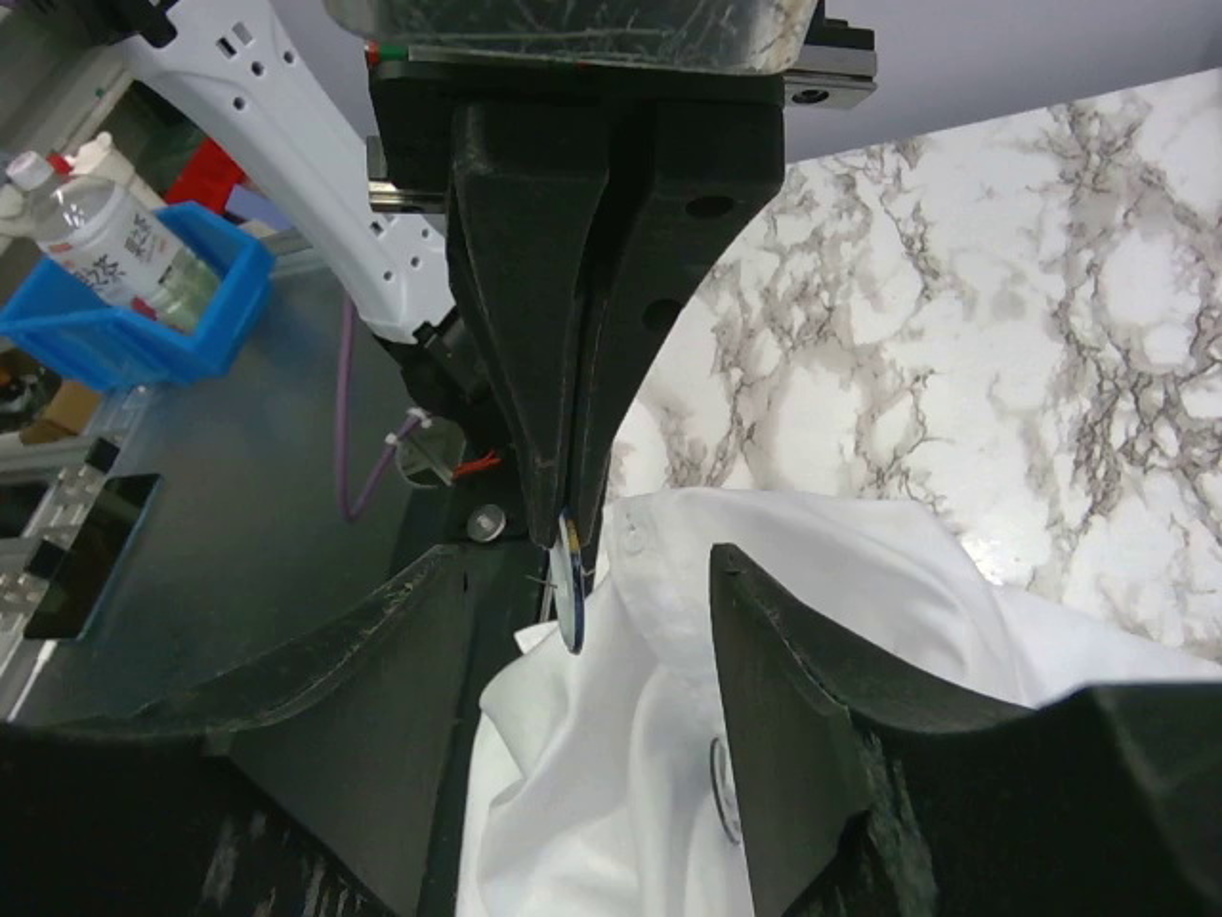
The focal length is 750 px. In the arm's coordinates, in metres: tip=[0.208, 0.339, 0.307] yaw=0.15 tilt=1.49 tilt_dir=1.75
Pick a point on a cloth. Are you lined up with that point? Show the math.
Cloth: at (592, 816)
Where the gripper would land if lowered straight down: (785, 818)
Gap right in the image ≈ -0.082 m
Gap up in the image ≈ -0.003 m
Image right, in the arm's axes = (cos(yaw), sin(yaw)) = (cos(0.15), sin(0.15)) = (0.989, 0.149)
Image up, in the arm's axes = (-sin(yaw), cos(yaw)) = (-0.149, 0.989)
Move = gap right · image right + gap up · image up = -0.082 · (0.989, 0.149) + (-0.003) · (-0.149, 0.989) = (-0.081, -0.015) m
New position = tip + move = (0.208, 0.339) + (-0.081, -0.015) = (0.127, 0.324) m
Length of the move = √((-0.081)² + (-0.015)²) = 0.082 m
Lined up (within 0.02 m)? 0.082 ≥ 0.02, so no
